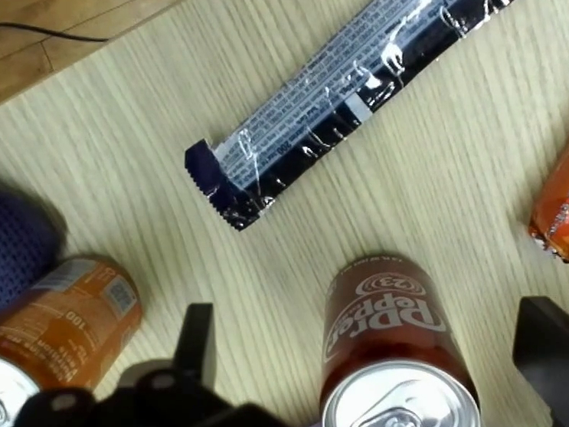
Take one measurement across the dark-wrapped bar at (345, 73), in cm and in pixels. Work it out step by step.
True size ≈ 3.5 cm
Opposite edges: (322, 47), (376, 110)
Size in pixels = sqrt((376 - 322)^2 + (110 - 47)^2) = 83 px
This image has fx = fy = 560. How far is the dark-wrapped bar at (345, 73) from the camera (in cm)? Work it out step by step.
Depth = focal length * true size / size in pixels = 560 * 3.5 / 83 = 23.6 cm
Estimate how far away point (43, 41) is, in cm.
96.5
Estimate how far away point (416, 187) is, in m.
0.267
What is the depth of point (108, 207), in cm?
29.2
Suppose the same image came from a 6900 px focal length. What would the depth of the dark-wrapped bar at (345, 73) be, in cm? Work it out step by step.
Depth = focal length * true size / size in pixels = 6900 * 3.5 / 83 = 291.0 cm
